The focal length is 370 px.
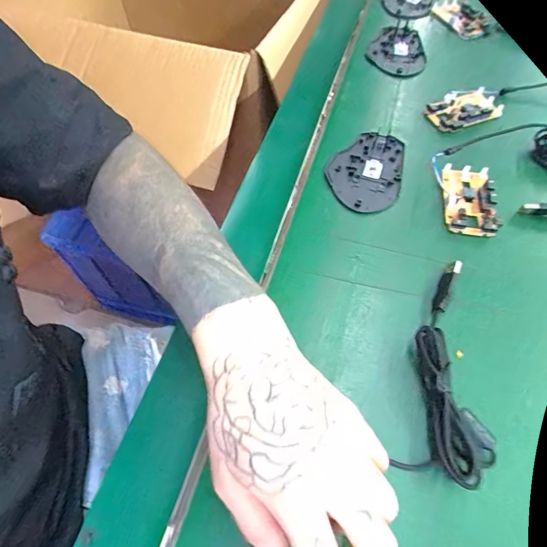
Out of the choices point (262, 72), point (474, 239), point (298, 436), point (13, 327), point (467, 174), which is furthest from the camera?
point (262, 72)

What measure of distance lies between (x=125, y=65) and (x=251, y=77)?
0.189 meters

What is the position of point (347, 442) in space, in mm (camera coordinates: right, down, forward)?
(39, 90, 199)

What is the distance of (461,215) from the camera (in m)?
0.348

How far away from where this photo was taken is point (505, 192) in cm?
40.9

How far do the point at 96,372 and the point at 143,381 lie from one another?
0.159 feet

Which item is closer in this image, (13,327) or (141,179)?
(13,327)

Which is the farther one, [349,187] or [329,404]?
[349,187]

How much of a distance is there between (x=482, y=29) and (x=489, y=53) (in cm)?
3.7

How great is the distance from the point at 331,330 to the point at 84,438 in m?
0.243

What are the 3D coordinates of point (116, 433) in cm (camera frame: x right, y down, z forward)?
(-15.2, 15.5, 36.0)

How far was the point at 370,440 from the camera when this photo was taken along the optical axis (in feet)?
0.706

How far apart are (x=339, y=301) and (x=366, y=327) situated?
0.099 feet

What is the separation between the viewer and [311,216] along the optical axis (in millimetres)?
352

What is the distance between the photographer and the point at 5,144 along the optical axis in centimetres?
22.7

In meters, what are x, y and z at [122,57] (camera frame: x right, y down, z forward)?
(-0.219, -0.313, 0.543)

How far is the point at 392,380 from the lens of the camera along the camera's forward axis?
28.0 centimetres

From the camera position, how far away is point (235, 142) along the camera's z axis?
2.200 feet

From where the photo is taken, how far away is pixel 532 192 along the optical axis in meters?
0.404

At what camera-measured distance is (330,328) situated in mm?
296

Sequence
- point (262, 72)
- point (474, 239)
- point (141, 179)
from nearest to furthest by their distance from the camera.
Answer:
point (141, 179) → point (474, 239) → point (262, 72)

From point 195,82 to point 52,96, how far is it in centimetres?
30.2

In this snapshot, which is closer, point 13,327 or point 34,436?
point 13,327
